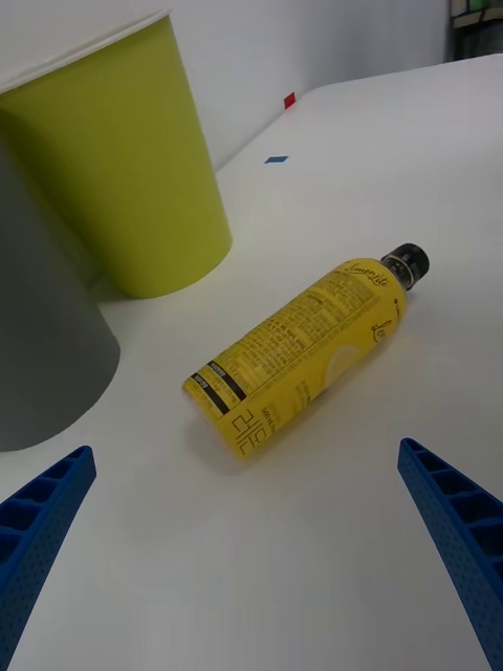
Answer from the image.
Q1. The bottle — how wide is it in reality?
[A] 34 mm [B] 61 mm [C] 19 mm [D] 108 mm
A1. B

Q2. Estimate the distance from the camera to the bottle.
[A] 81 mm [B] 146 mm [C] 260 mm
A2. C

